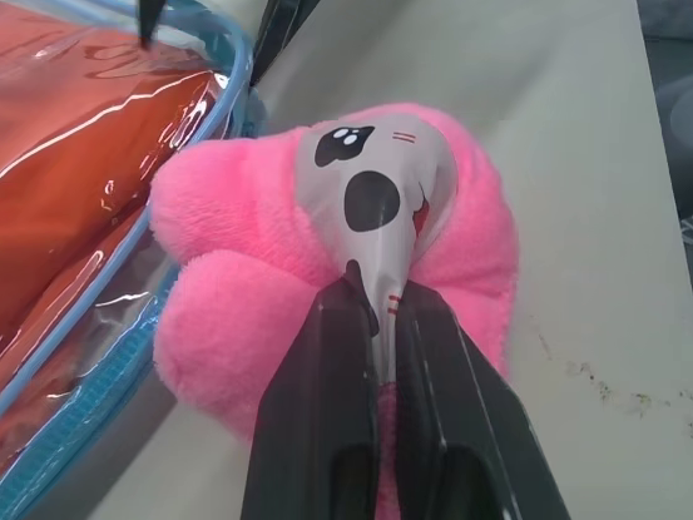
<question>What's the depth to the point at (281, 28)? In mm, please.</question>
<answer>171</answer>
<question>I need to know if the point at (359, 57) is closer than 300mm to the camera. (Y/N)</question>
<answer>Y</answer>
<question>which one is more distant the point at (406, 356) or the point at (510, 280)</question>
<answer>point at (510, 280)</answer>
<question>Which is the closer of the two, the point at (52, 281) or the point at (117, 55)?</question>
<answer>point at (52, 281)</answer>
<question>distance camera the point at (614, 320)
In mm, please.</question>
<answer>156</answer>
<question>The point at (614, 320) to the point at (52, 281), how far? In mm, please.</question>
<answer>169</answer>
